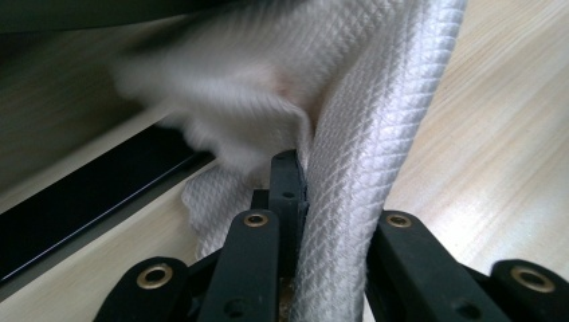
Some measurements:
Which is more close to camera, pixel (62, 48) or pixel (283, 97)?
pixel (283, 97)
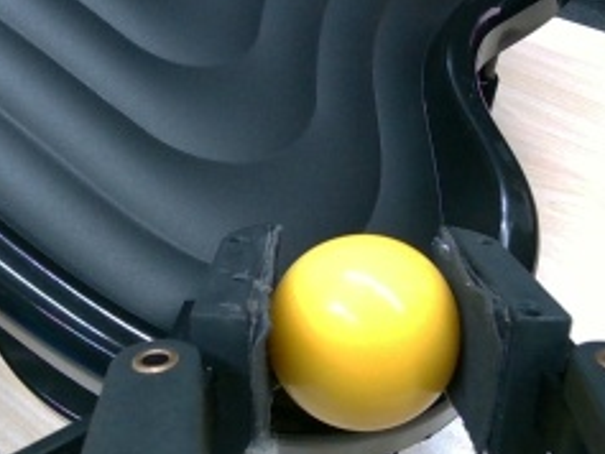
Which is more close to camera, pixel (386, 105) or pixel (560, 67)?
pixel (386, 105)
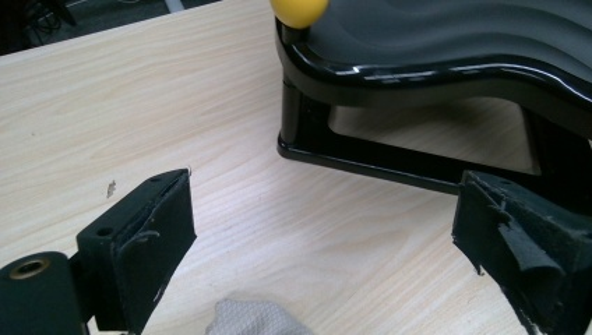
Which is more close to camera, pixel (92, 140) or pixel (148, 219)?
pixel (148, 219)
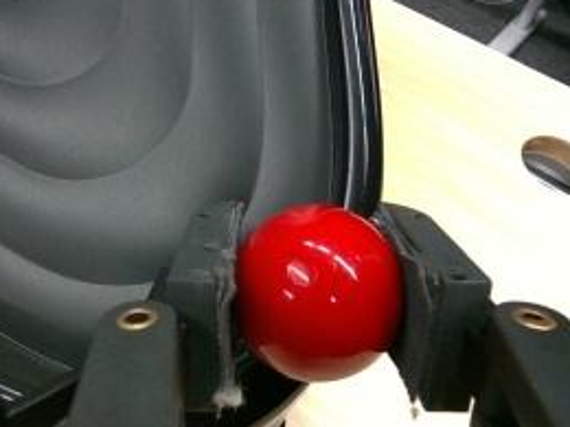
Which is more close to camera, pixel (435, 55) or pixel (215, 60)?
pixel (215, 60)
